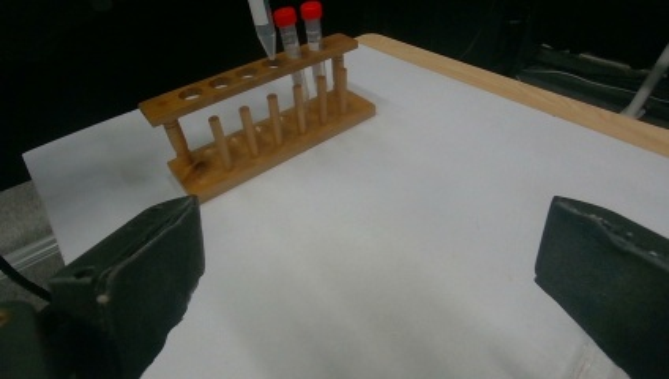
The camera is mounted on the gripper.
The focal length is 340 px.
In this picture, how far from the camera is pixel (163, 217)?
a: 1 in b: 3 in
b
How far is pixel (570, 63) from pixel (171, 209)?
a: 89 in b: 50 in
a
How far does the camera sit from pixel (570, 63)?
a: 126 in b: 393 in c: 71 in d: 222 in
c
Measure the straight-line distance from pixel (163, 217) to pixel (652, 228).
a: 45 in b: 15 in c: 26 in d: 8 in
b
